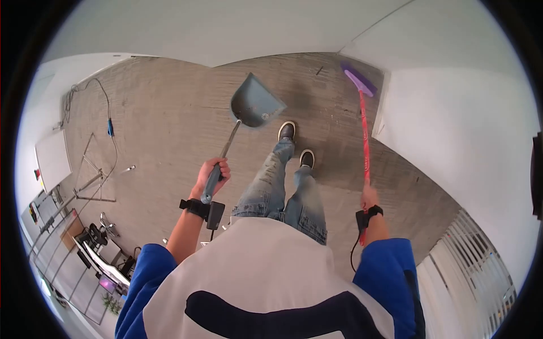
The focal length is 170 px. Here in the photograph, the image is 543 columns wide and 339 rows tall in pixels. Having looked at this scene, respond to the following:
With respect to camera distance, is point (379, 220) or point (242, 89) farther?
point (242, 89)

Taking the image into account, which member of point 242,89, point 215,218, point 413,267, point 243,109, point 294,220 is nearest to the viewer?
point 413,267

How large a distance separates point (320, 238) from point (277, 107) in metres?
0.70

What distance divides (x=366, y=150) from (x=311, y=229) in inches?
16.30

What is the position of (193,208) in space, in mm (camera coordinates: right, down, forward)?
(-204, 76, 367)

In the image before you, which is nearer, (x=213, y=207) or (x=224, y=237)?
(x=224, y=237)

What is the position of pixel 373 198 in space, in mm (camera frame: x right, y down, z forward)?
(315, 75, 527)

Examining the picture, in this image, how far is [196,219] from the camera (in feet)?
1.20

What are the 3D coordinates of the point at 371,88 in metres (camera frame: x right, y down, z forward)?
(0.667, -0.640, 1.021)

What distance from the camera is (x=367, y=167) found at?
0.64m

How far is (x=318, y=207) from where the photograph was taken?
2.086 feet

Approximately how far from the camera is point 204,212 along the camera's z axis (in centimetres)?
38.1

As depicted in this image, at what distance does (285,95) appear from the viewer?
1.11 metres

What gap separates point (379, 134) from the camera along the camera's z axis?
1.05 m

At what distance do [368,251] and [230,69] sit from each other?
1.26 m

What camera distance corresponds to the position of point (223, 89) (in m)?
1.08

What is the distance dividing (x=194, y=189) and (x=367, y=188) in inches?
21.60

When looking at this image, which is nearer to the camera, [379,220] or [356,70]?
[379,220]

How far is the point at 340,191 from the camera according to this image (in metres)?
1.42

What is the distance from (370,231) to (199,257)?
43.2 centimetres

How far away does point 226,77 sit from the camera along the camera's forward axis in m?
1.04

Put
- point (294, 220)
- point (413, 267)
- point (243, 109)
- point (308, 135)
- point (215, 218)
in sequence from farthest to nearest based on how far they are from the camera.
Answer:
point (308, 135) > point (243, 109) > point (294, 220) > point (215, 218) > point (413, 267)

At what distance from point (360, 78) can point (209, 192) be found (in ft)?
3.98
